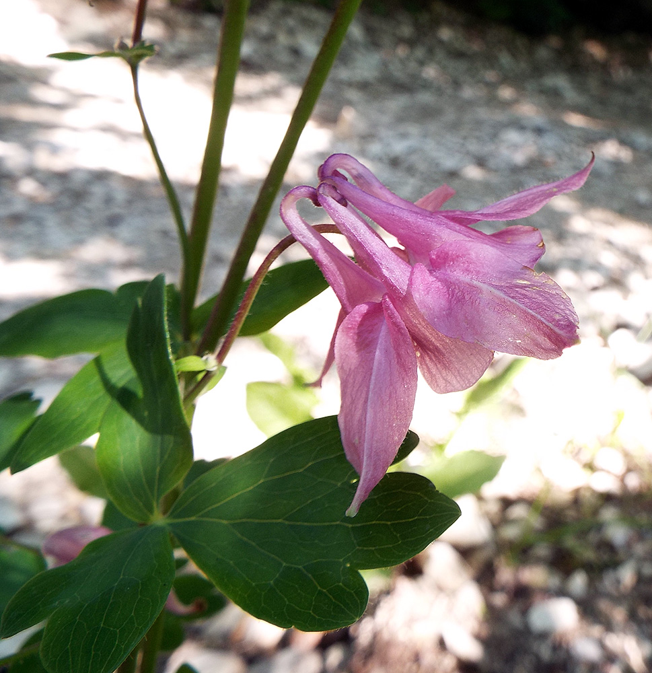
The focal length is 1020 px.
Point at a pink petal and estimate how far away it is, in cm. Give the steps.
Position in the image: (424, 227)
Edge pixels: (319, 200), (541, 253)
Span in pixels = √((541 - 319)² + (253 - 200)²) = 228 px
True span ≈ 2.7 cm
Depth = focal length · true span / span in pixels = 1020 · 2.7 / 228 = 12.1 cm
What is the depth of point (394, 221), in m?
0.12
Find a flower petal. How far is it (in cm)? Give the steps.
Position in the image: (373, 391)
Edge pixels: (353, 514), (385, 296)
Span in pixels = √((385 - 353)² + (514 - 296)²) = 220 px
True span ≈ 2.4 cm
Depth = focal length · true span / span in pixels = 1020 · 2.4 / 220 = 11.1 cm
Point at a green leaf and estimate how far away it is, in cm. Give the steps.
Position in the image: (303, 527)
Edge pixels: (173, 532), (456, 517)
Span in pixels = √((456 - 173)² + (532 - 517)²) = 283 px
True span ≈ 3.6 cm
Depth = focal length · true span / span in pixels = 1020 · 3.6 / 283 = 13.0 cm
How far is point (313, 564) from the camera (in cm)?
12.8
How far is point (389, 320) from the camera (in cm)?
11.2
